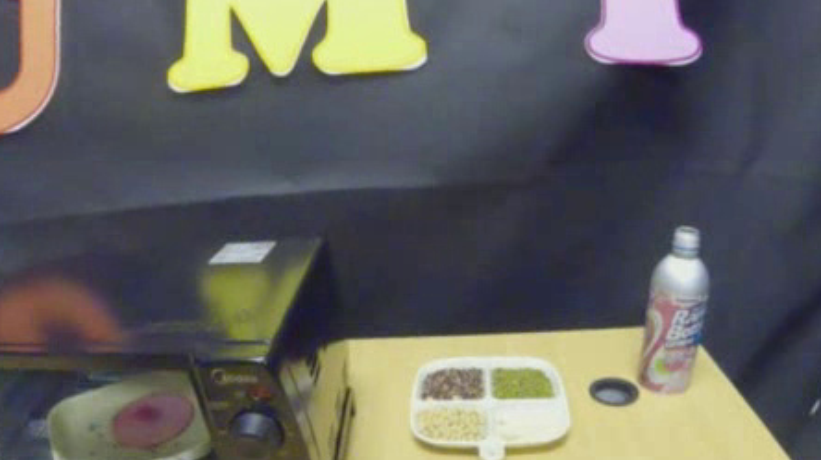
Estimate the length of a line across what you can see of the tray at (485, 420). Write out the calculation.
True size ~ 15.7 cm
Edge pixels: (409, 411), (568, 411)
Size in the image = 568 - 409 = 159 px
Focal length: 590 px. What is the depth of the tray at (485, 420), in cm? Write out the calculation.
Depth = focal length * true size / size in the image = 590 * 15.7 / 159 = 58.3 cm
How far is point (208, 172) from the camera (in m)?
0.715
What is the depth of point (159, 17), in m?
0.623
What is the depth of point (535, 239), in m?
0.775
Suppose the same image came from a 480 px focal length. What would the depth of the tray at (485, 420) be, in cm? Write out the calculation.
Depth = focal length * true size / size in the image = 480 * 15.7 / 159 = 47.4 cm
